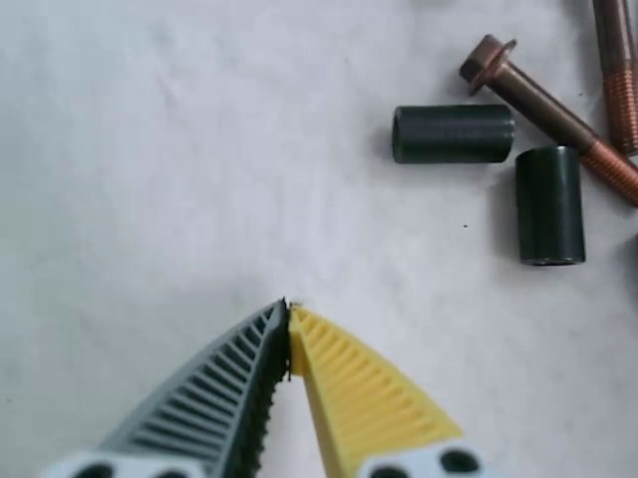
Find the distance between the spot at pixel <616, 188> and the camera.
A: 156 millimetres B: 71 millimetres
A

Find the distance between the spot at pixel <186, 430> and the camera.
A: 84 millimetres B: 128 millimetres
A

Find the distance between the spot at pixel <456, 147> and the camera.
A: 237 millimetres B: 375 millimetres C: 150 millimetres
C

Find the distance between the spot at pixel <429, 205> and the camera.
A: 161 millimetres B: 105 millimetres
A

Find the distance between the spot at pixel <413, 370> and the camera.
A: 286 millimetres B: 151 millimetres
B

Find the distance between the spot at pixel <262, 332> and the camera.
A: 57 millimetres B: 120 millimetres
B

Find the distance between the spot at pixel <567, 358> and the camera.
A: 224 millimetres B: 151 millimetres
B

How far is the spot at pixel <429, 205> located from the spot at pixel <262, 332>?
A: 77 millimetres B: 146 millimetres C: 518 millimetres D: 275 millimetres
A

